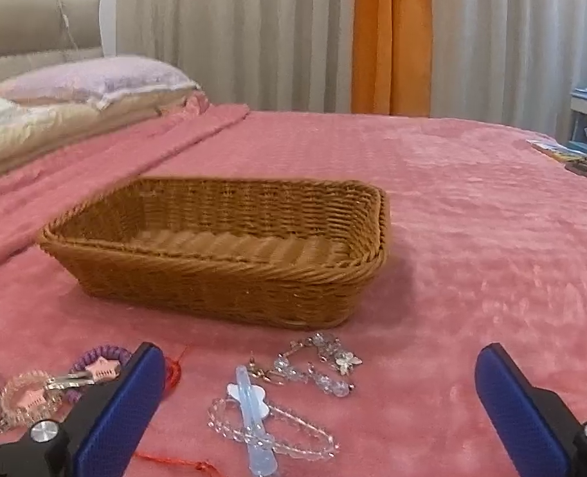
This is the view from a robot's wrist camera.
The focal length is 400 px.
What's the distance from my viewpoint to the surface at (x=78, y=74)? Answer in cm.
It's about 87.9 cm away.
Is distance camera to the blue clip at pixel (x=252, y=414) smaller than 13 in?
yes
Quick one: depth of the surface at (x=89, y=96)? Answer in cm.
It's 83.9 cm away.
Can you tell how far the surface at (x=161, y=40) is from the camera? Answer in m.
Maybe 1.984 m.
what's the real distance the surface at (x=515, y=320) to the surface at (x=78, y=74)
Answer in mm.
I get 1088 mm.
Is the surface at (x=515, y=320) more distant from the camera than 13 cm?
yes
